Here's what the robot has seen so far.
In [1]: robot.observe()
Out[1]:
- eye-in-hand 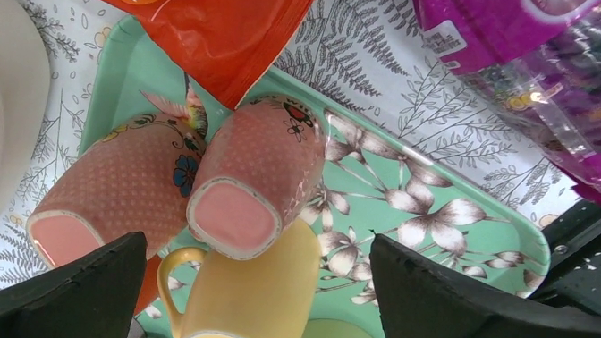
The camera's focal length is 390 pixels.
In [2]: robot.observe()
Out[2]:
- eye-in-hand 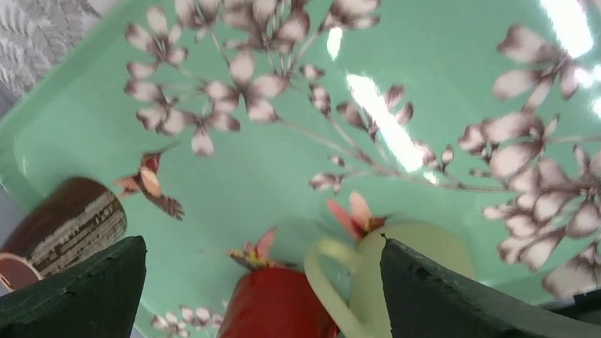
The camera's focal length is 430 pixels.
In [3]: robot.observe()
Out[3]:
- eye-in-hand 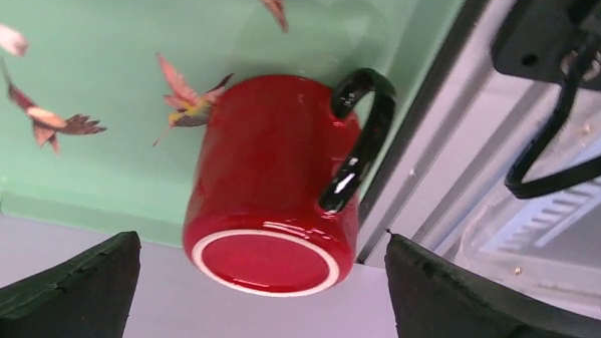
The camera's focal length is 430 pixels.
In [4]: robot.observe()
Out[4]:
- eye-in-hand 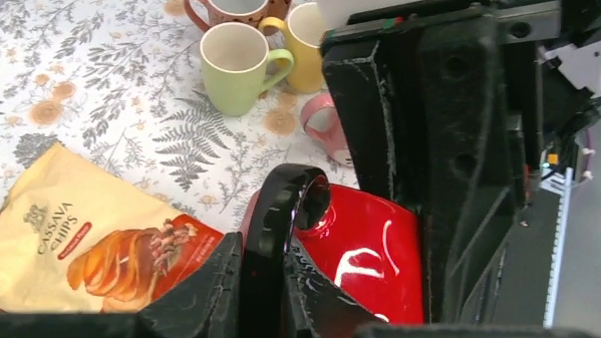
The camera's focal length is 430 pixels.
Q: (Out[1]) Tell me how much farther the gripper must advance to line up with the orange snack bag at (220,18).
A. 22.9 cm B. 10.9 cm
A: B
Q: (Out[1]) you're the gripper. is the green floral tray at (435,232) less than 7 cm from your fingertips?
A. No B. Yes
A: A
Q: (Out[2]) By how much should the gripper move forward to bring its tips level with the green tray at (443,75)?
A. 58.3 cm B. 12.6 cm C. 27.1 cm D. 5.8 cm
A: B
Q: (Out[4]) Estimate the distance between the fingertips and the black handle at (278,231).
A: 2.3 cm
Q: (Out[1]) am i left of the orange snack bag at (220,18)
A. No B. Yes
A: A
